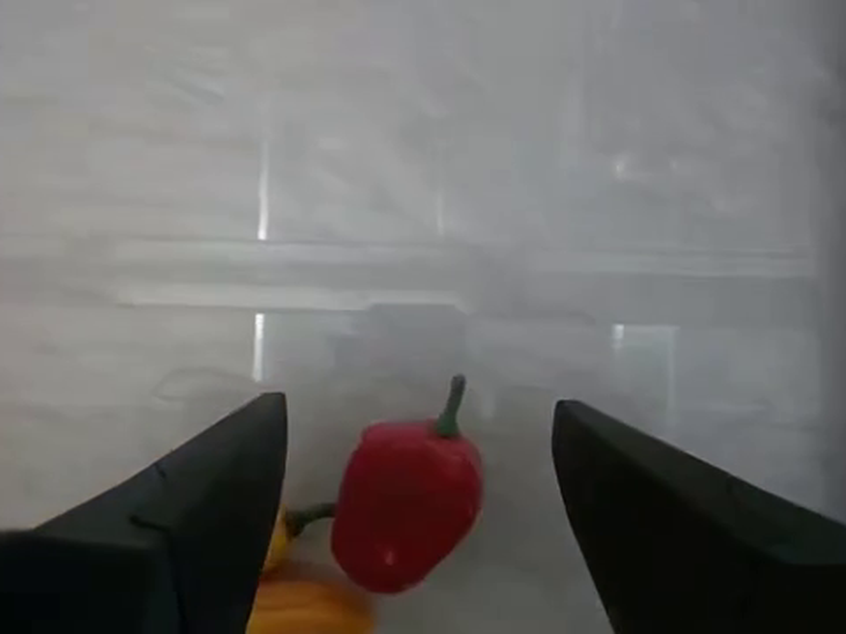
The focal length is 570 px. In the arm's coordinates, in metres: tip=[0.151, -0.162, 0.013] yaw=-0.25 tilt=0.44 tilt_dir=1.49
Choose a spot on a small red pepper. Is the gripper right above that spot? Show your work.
Small red pepper: pixel (411, 492)
Spot straight below the gripper: (426, 406)
Error right in the image ≈ -0.004 m
Error up in the image ≈ -0.017 m
Image right, in the arm's axes = (cos(yaw), sin(yaw)) = (cos(-0.25), sin(-0.25)) = (0.969, -0.247)
Image up, in the arm's axes = (-sin(yaw), cos(yaw)) = (0.247, 0.969)
Move = error right * image right + error up * image up = -0.004 * (0.969, -0.247) + (-0.017) * (0.247, 0.969) = (-0.008, -0.015) m
Target = tip + move = (0.151, -0.162) + (-0.008, -0.015) = (0.143, -0.177) m
Length of the move = sqrt((-0.008)^2 + (-0.015)^2) = 0.017 m
Lined up (within 0.02 m)? 0.017 < 0.02, so yes
